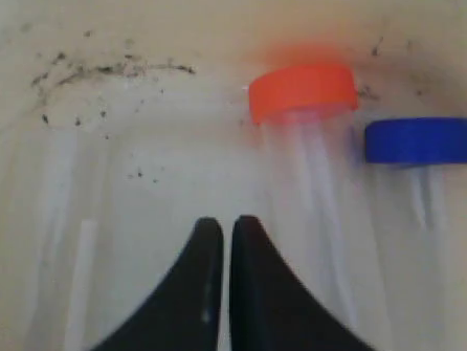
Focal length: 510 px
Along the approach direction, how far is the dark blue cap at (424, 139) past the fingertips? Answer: 42 mm
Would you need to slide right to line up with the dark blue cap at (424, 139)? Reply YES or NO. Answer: YES
